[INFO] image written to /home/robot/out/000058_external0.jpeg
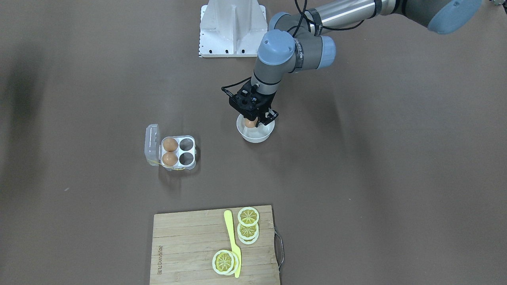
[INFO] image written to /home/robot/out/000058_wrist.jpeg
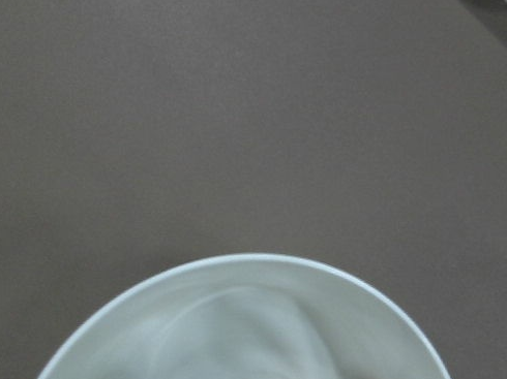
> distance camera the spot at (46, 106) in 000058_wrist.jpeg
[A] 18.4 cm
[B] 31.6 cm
[A]
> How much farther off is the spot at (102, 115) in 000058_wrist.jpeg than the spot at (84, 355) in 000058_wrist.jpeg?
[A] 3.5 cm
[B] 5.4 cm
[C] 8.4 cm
[A]
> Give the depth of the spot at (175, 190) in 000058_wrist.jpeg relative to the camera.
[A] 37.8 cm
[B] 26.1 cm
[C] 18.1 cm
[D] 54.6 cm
[C]
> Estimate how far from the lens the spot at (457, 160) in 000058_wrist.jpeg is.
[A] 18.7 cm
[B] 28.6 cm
[A]
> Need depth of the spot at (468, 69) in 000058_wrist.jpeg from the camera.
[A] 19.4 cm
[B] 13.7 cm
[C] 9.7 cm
[A]
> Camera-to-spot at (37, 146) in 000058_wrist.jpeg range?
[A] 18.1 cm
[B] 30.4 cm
[A]
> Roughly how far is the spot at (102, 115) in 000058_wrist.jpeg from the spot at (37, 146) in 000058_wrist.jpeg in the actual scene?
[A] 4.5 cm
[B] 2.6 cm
[B]
